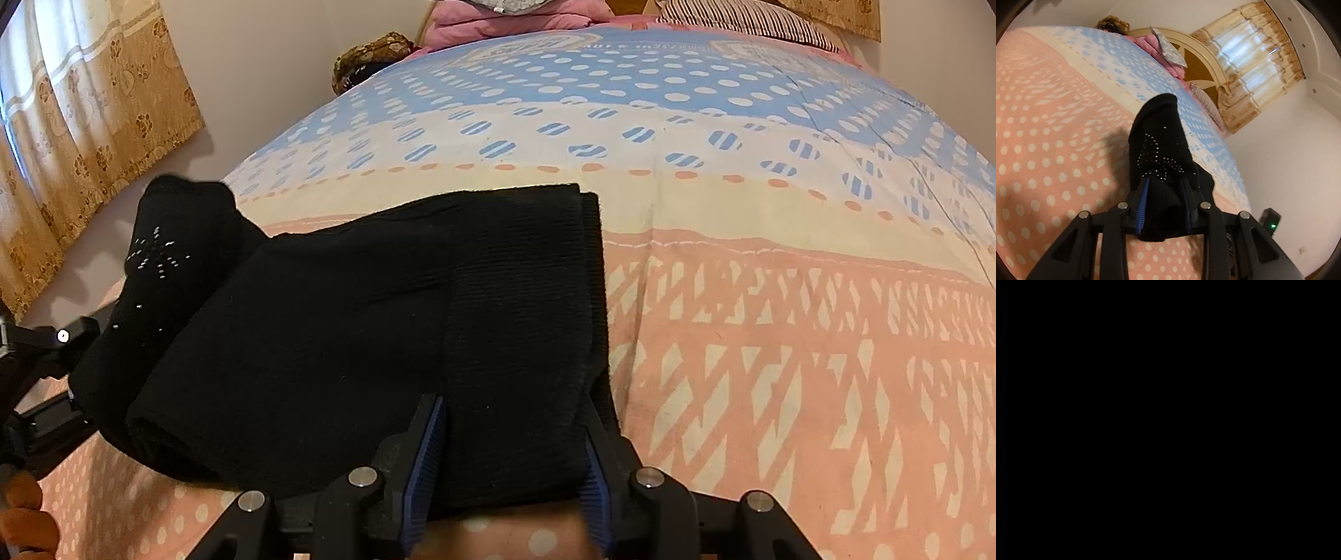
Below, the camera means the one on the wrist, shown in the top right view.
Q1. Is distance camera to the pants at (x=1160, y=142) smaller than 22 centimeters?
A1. Yes

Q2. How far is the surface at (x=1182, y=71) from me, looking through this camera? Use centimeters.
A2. 117

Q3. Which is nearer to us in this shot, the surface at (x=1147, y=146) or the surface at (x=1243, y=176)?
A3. surface at (x=1147, y=146)

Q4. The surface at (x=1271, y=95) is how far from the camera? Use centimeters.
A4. 143

